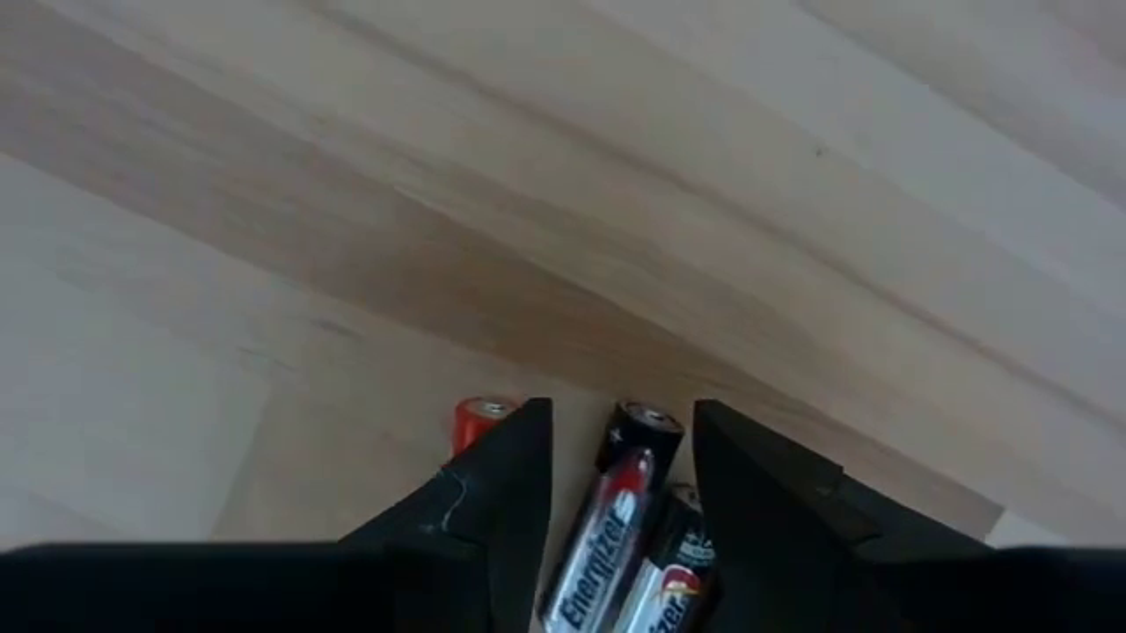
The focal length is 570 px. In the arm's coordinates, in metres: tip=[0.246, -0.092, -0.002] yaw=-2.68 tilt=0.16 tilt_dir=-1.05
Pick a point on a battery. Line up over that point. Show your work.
Battery: pixel (643, 436)
Spot straight below the gripper: (618, 408)
Gap right in the image: about 0.004 m
Gap up in the image: about -0.004 m
Image right, in the arm's axes = (cos(yaw), sin(yaw)) = (cos(-2.68), sin(-2.68)) = (-0.895, -0.445)
Image up, in the arm's axes = (-sin(yaw), cos(yaw)) = (0.445, -0.895)
Move = gap right * image right + gap up * image up = 0.004 * (-0.895, -0.445) + (-0.004) * (0.445, -0.895) = (-0.005, 0.002) m
Target = tip + move = (0.246, -0.092) + (-0.005, 0.002) = (0.241, -0.090) m
Length of the move = sqrt((-0.005)^2 + 0.002^2) = 0.005 m
Lined up to begin with (within 0.02 m)? 0.005 < 0.02, so yes
